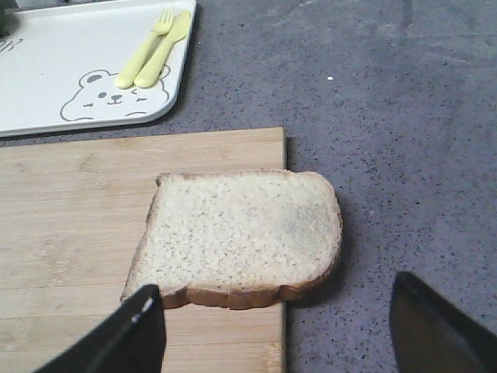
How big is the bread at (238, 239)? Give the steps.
True span ≈ 13.7 cm
Edges: (142, 239), (341, 239)
Span in pixels = 341 - 142 = 199 px
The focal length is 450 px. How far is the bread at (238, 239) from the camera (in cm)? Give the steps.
Distance = focal length × true span / span in pixels = 450 × 13.7 / 199 = 31.0 cm
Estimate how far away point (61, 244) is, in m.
0.346
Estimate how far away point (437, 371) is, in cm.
8.8
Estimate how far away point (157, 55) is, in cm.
53.8
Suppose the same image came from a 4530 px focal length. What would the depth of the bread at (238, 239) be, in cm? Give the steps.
Distance = focal length × true span / span in pixels = 4530 × 13.7 / 199 = 311.9 cm
